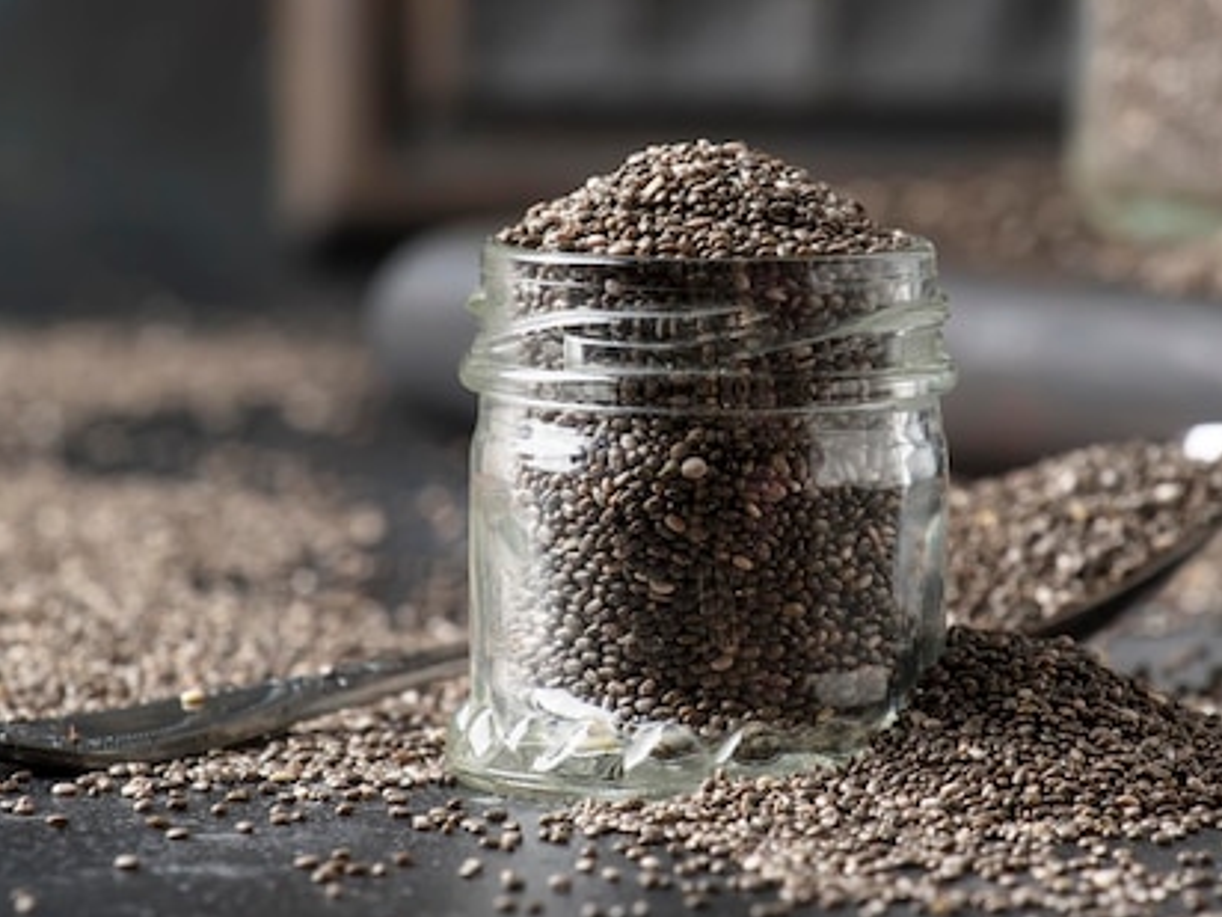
What's the biggest dimension of the glass jar base at pixel <630, 752> in inches? No need to be exact.
Answer: 2 in
What's the biggest dimension of the threaded jar neck at pixel <710, 330> in inches? No need to be exact.
Answer: 2 in
So how far away from us is the glass jar base at pixel <630, 752> in this picture in inches? No need to be exact.
Answer: 20 in
Where along the depth axis is the threaded jar neck at pixel <710, 330>, counting from the camera in inches? No need to be exact.
Answer: 20 in
